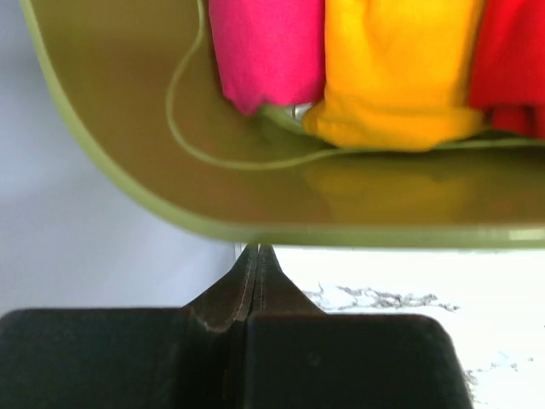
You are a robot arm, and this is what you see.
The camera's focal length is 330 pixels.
[request] what depth is the spot at pixel column 491, row 36 at
[reply] 13.1 cm
[request] The spot at pixel column 125, row 41 is how far from the camera?
[reply] 15.0 cm
[request] Let me know whether the spot at pixel column 413, row 63 is farther from the camera than 10 cm.
[reply] yes
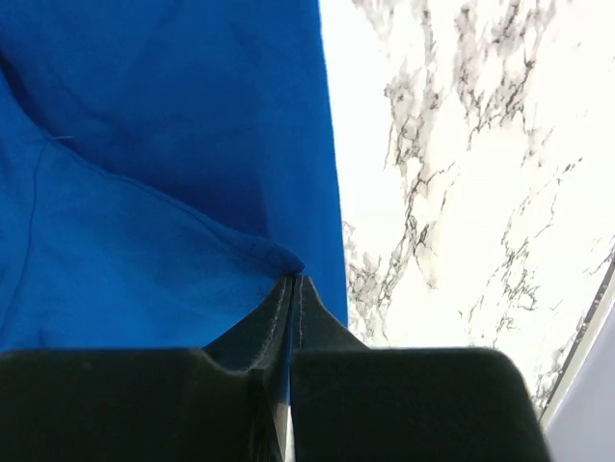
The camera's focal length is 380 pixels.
[request] what depth is the spot at pixel column 6, row 256 at
[reply] 17.6 cm
[request] The spot at pixel column 182, row 307 is how far from the camera?
[reply] 20.2 cm
[request] Let me know whether the spot at pixel column 494, row 111 is farther from the camera than 9.1 cm.
[reply] yes
